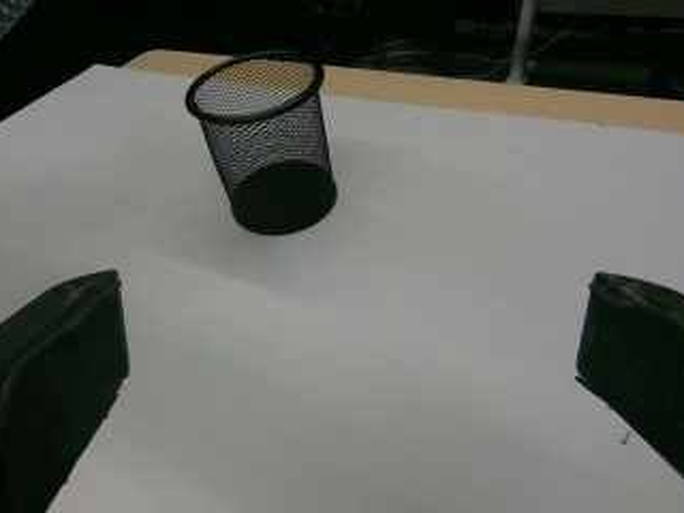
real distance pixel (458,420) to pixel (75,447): 8 inches
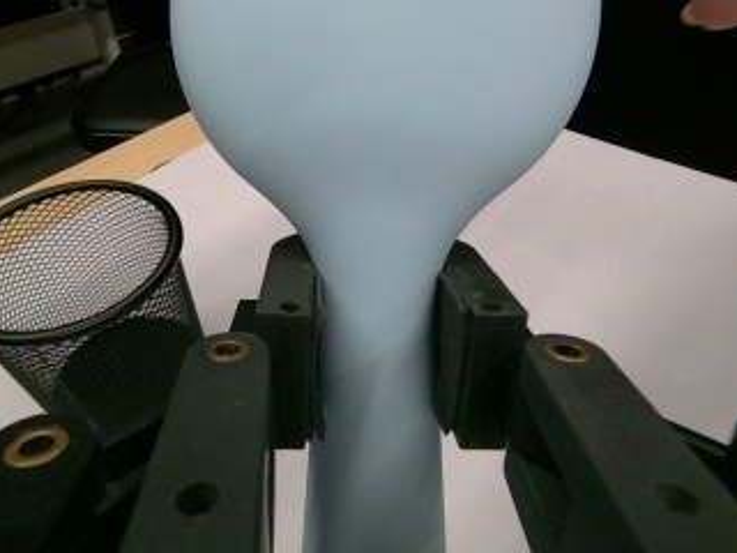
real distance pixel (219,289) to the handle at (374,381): 9 inches
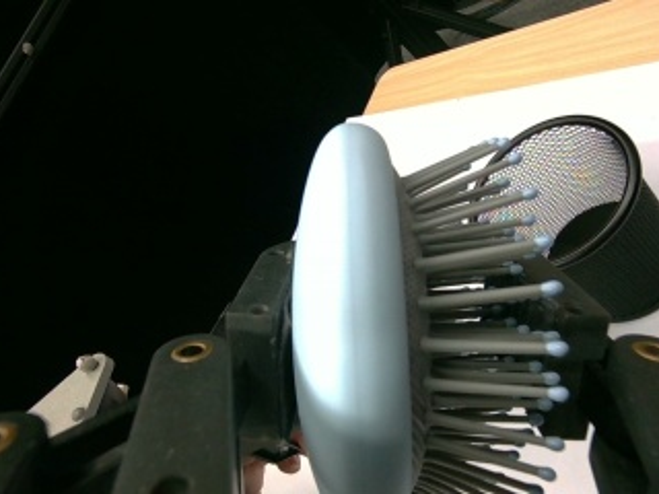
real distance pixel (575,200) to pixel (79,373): 11 inches
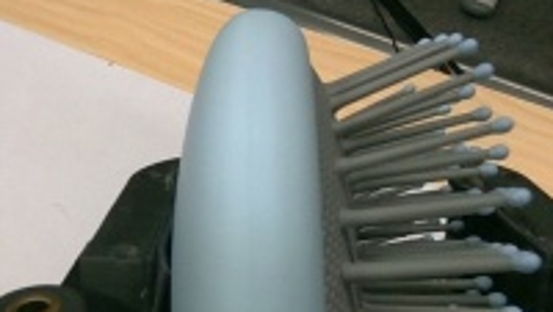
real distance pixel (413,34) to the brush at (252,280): 50 inches
